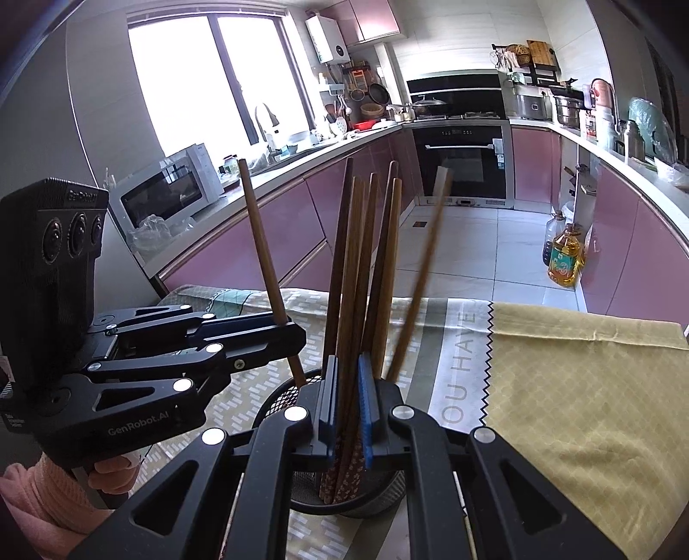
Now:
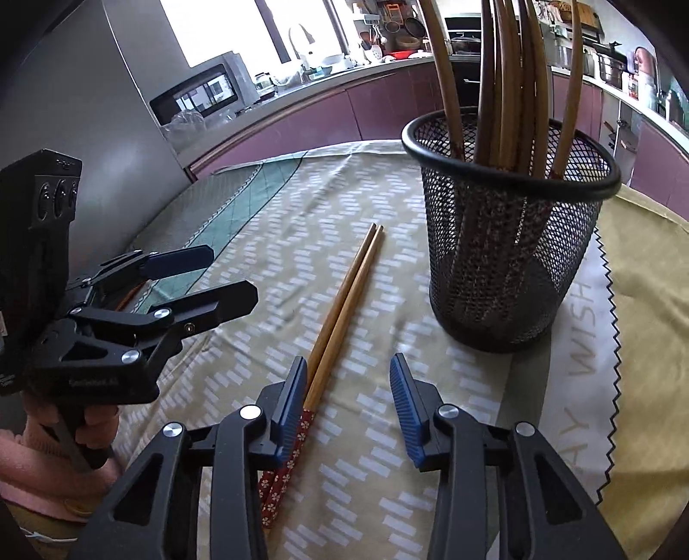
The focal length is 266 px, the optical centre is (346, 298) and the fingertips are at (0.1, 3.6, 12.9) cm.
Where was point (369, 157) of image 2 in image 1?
[294, 314]
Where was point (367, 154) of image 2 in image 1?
[292, 312]
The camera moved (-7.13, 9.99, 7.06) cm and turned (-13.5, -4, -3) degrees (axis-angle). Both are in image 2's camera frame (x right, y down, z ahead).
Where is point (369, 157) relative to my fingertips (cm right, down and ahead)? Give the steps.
Match in image 1: (294, 314)
Lens distortion: too large to triangulate
Estimated depth: about 27.4 cm
Right of the camera: about 2.6 cm
Down from the camera: about -16.3 cm
Offset = (right, down, depth) - fingertips = (2.6, -16.3, 27.4) - (0.1, 3.6, 12.9) = (2.5, -19.9, 14.5) cm
Between the fingers? no
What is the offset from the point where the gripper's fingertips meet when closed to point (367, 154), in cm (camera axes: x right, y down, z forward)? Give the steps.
Match in image 1: (292, 312)
Lens distortion: too large to triangulate
Estimated depth: about 27.7 cm
Right of the camera: about 2.4 cm
Down from the camera: about -16.9 cm
Offset = (right, down, depth) - fingertips = (2.4, -16.9, 27.7) - (0.1, 3.6, 12.9) = (2.3, -20.5, 14.8) cm
Between the fingers? no
